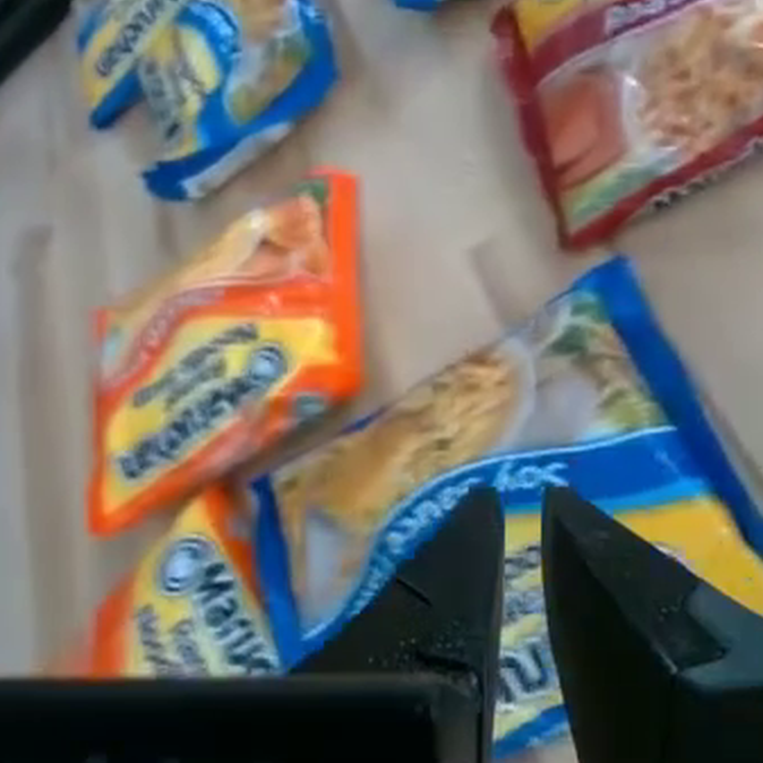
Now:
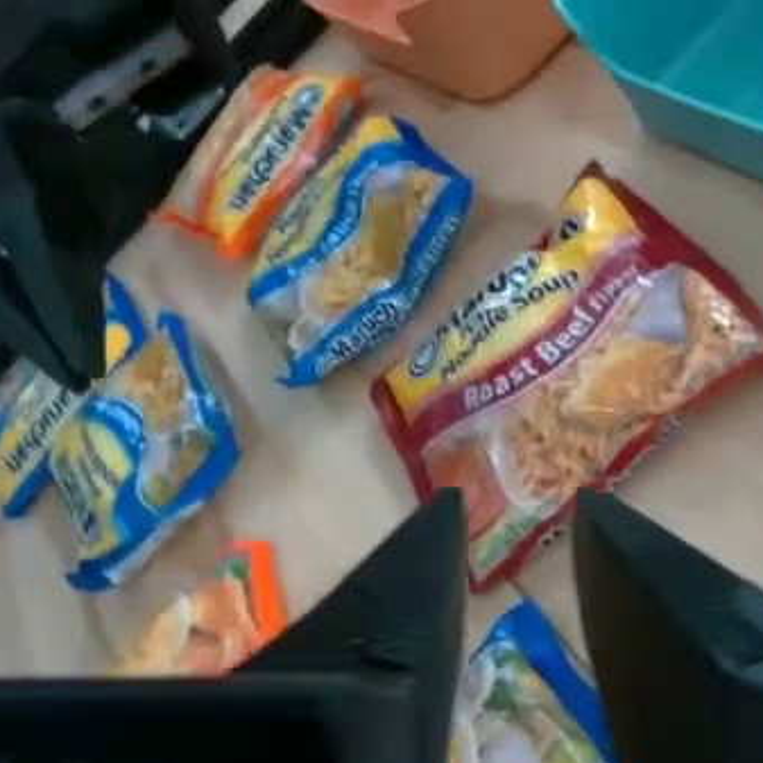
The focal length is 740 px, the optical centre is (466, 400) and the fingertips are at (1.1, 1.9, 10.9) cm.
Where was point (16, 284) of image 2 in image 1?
out of view
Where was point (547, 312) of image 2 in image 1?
out of view
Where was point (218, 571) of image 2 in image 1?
[296, 189]
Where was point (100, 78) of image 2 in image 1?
out of view
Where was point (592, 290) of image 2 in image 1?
out of view
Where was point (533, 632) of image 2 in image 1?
[619, 291]
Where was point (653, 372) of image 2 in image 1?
out of view
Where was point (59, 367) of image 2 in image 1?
out of view
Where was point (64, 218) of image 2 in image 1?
out of view
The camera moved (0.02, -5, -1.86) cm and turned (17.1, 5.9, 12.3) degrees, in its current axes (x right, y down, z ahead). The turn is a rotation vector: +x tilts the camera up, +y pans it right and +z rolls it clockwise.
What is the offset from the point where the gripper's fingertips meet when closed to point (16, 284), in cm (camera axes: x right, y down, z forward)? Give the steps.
Match in image 1: out of view, so can't triangulate
Estimated depth ≈ 21.4 cm
Right of the camera = (x - centre x) · depth / focal length = (16 - 466) · 21.4 / 740 = -13.0 cm
Down from the camera = (y - centre y) · depth / focal length = (284 - 400) · 21.4 / 740 = -3.4 cm
Offset = (right, down, depth) - fingertips = (-13.0, -3.4, 21.4) - (1.1, 1.9, 10.9) = (-14.1, -5.3, 10.5) cm
Between the fingers? no
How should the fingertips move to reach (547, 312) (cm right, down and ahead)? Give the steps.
Match in image 1: out of view, so can't triangulate
Estimated depth ≈ 27.5 cm
Right of the camera = (x - centre x) · depth / focal length = (547 - 466) · 27.5 / 740 = 3.0 cm
Down from the camera = (y - centre y) · depth / focal length = (312 - 400) · 27.5 / 740 = -3.3 cm
Offset = (right, down, depth) - fingertips = (3.0, -3.3, 27.5) - (1.1, 1.9, 10.9) = (1.9, -5.2, 16.6) cm
Between the fingers? no
